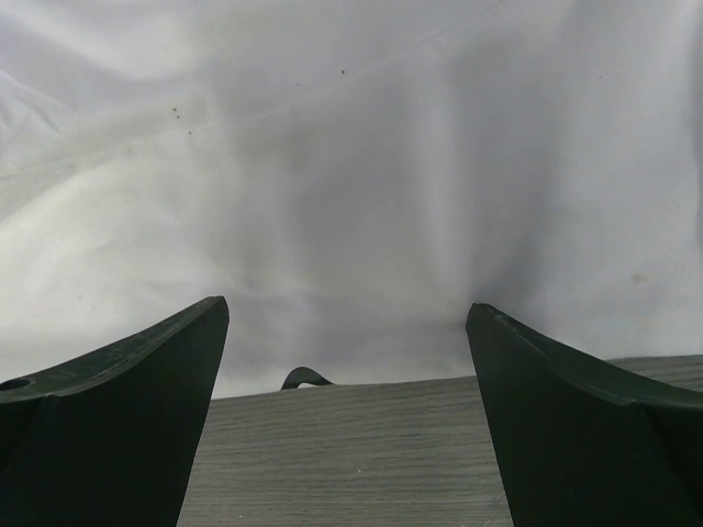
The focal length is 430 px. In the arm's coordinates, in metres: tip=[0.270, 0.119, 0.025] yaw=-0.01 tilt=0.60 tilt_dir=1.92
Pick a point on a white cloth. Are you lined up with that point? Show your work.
White cloth: pixel (359, 169)
Going straight down, the gripper lands at: (354, 299)
Error right in the image ~ 0.002 m
Error up in the image ~ 0.048 m
Image right, in the arm's axes = (cos(yaw), sin(yaw)) = (cos(-0.01), sin(-0.01)) = (1.000, -0.010)
Image up, in the arm's axes = (-sin(yaw), cos(yaw)) = (0.010, 1.000)
Move = error right * image right + error up * image up = 0.002 * (1.000, -0.010) + 0.048 * (0.010, 1.000) = (0.002, 0.048) m
Goal = tip + move = (0.270, 0.119) + (0.002, 0.048) = (0.272, 0.167) m
Distance to move = sqrt(0.002**2 + 0.048**2) = 0.048 m
Lined up (within 0.02 m)? 0.048 >= 0.02, so no
